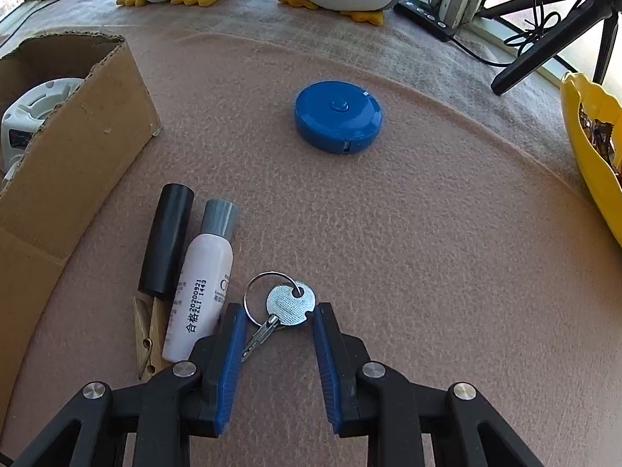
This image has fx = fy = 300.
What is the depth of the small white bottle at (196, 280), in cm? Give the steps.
True size: about 1.9 cm
Edges: (179, 276), (227, 287)
Size in pixels = sqrt((227 - 179)^2 + (287 - 276)^2) = 49 px
Distance = focal length * true size / size in pixels = 300 * 1.9 / 49 = 11.6 cm
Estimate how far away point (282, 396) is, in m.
0.11
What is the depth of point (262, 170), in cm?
15.4
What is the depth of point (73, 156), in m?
0.11
